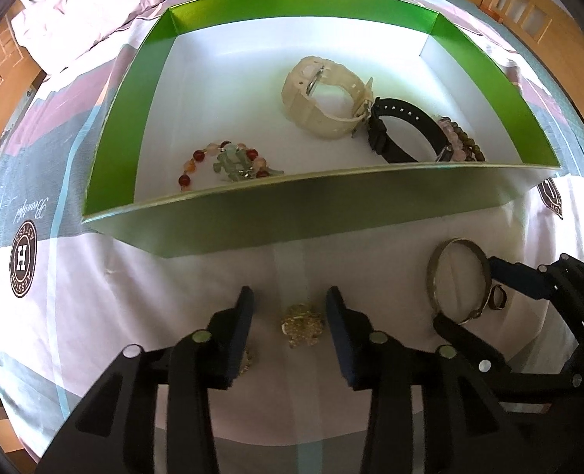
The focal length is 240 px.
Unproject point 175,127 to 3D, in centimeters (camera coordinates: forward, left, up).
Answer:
(15.4, 9.0, 8.5)

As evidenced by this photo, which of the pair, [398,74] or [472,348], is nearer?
[472,348]

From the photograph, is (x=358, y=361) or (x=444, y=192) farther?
(x=444, y=192)

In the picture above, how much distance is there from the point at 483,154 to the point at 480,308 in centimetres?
14.0

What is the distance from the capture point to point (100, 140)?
0.07 metres

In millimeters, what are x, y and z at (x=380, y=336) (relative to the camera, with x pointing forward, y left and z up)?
(77, -32, -36)

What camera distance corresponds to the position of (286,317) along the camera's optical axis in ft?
0.39

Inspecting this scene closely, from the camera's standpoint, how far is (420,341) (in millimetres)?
120

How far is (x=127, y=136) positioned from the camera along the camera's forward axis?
0.299 ft

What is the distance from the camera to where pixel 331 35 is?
0.572 ft

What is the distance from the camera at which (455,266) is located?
132 millimetres

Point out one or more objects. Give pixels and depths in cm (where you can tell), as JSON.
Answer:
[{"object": "black watch", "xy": [400, 129], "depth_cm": 15.8}, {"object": "red bead bracelet", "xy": [219, 164]}, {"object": "small beaded ring", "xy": [246, 359]}, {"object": "gold brooch", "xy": [302, 325], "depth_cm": 11.8}, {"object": "patterned bedsheet", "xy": [57, 315]}, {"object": "green box", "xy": [249, 226], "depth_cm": 9.8}]

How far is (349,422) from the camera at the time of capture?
0.347ft

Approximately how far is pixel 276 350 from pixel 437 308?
3.92 inches

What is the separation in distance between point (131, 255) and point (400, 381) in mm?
157

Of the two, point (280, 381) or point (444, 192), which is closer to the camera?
point (444, 192)

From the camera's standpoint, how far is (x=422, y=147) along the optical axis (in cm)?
15.4

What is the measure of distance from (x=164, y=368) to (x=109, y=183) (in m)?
0.08
